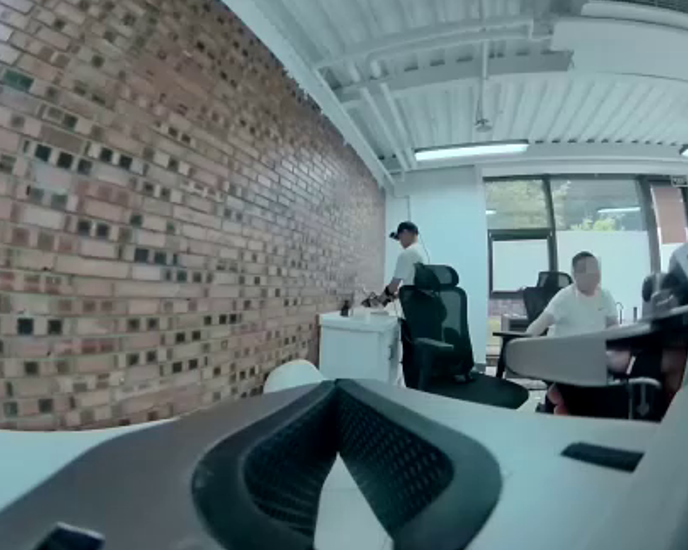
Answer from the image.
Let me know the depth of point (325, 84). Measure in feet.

5.2 ft

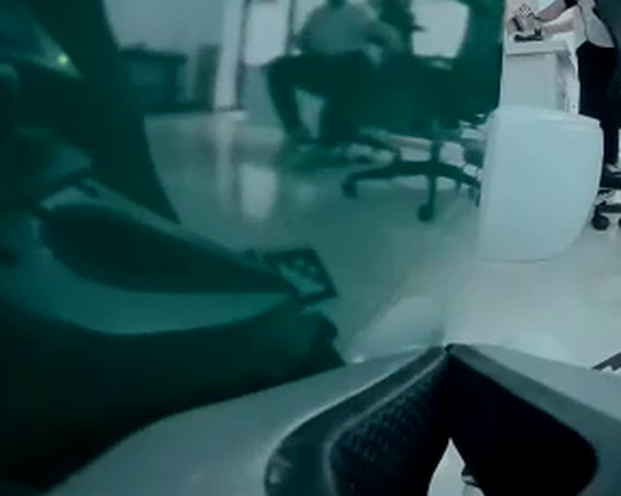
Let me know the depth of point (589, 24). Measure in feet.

2.6 ft

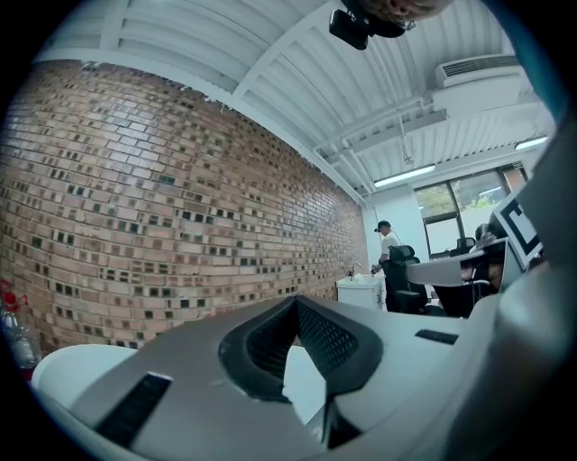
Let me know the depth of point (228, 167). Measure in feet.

3.0 ft

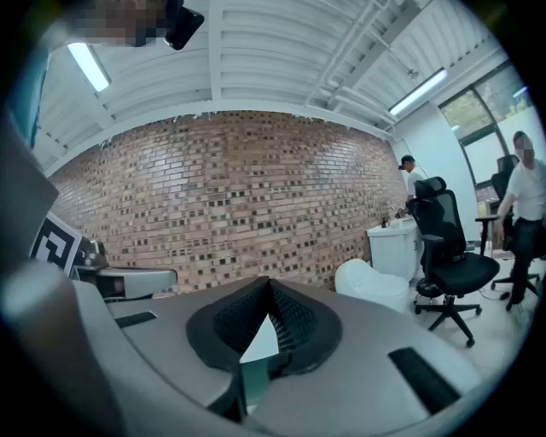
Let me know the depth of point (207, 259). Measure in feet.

3.1 ft

